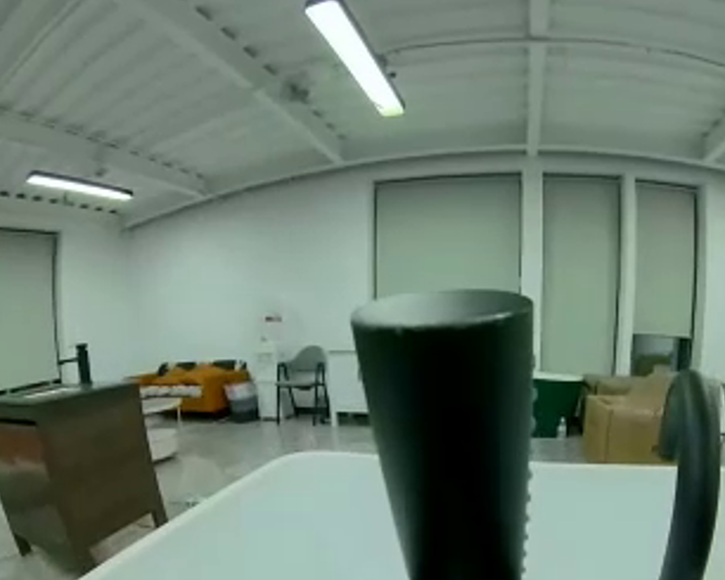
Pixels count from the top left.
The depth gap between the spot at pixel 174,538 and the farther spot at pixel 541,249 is two hundred seventy-seven centimetres.
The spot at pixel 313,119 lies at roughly three hundred thirty-nine centimetres from the camera.
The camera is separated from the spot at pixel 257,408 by three hundred eighty-nine centimetres.
